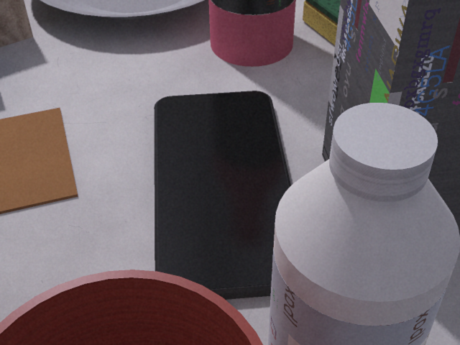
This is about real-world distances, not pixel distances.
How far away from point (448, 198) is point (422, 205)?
0.125 meters

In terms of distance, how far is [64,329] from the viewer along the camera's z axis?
202 mm

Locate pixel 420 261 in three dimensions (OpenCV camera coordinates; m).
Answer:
(0.057, 0.027, 0.193)

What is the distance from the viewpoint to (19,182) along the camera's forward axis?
0.359 m

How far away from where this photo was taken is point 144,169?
369 mm

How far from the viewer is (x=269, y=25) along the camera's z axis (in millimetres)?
421

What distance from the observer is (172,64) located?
44.5 cm

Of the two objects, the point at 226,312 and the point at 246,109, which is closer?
the point at 226,312

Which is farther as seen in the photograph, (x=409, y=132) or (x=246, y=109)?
(x=246, y=109)

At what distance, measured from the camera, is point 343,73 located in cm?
31.5

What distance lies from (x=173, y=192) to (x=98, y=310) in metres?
0.144

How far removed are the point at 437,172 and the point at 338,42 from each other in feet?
0.262

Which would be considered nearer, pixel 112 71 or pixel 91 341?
pixel 91 341

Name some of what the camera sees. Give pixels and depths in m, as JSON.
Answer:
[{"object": "bottle", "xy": [364, 238], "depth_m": 0.190}]

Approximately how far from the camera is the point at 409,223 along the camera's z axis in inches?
7.48

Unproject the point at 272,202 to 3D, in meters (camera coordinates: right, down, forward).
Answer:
(0.023, 0.016, 0.337)

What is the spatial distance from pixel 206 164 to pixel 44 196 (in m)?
0.091

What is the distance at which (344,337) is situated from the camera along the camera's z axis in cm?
20.9
